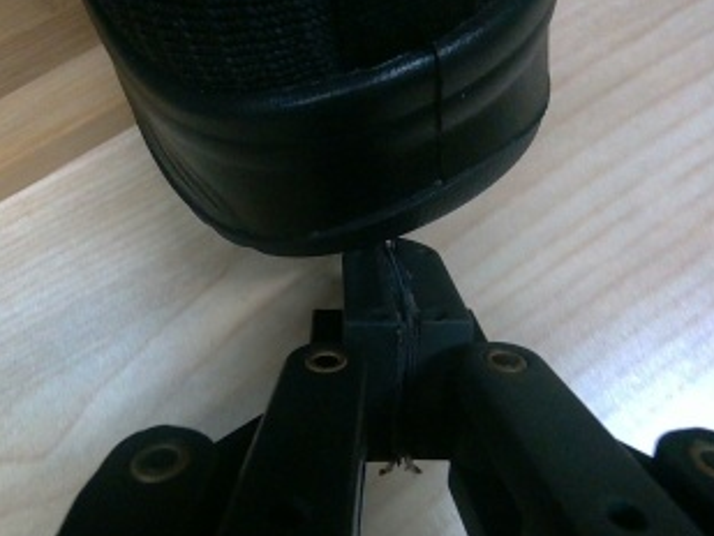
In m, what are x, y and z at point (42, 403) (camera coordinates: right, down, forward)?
(-0.075, 0.032, 0.117)

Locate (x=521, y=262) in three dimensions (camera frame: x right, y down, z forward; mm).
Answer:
(39, -1, 122)

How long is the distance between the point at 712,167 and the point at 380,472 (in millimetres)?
110

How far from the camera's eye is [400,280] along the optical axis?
89mm

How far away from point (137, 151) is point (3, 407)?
0.237 ft

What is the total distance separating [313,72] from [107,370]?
89 mm

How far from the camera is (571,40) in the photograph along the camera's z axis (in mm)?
139

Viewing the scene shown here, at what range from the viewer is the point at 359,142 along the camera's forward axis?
68 mm

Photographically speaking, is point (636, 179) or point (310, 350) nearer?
point (310, 350)

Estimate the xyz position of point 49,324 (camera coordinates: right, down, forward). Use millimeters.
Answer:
(-77, 14, 122)

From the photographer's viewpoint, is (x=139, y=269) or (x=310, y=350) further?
(x=139, y=269)

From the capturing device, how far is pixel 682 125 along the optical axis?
0.430 ft

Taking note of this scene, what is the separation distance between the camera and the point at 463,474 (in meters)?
0.077

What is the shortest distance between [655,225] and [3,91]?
0.576 feet

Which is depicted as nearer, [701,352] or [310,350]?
[310,350]

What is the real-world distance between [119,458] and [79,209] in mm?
93

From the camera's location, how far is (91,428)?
0.115m

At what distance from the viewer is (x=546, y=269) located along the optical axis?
0.122 m

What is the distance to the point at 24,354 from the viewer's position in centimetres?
12.0

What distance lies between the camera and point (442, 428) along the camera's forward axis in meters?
0.082

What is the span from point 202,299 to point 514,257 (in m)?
0.077
